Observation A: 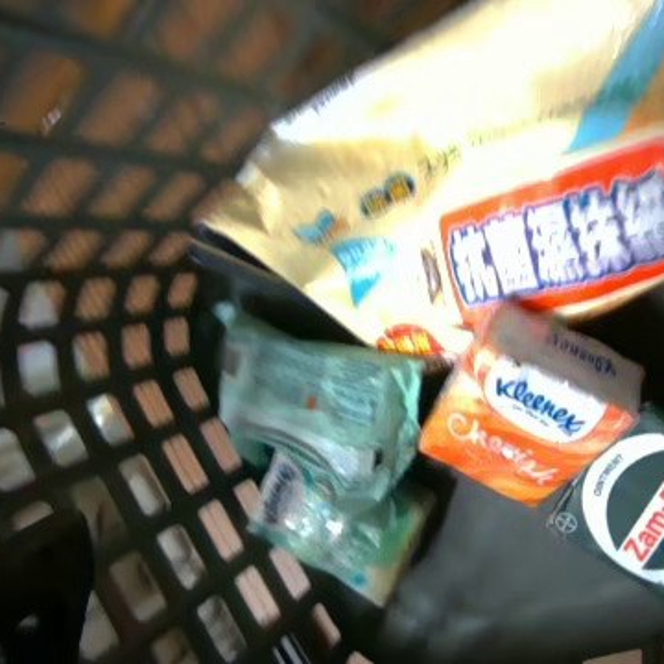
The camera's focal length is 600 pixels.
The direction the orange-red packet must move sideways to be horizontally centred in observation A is left.
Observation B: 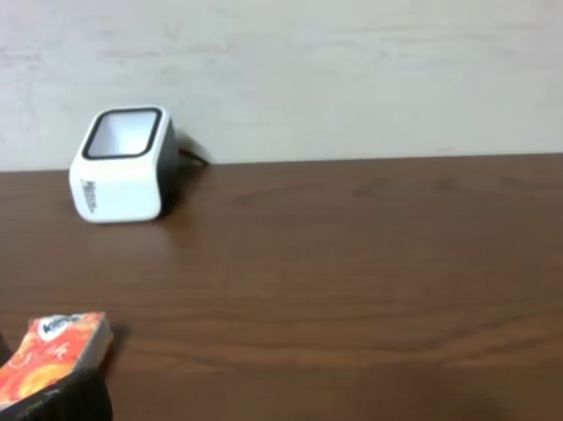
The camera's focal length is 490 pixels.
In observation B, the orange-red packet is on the left.
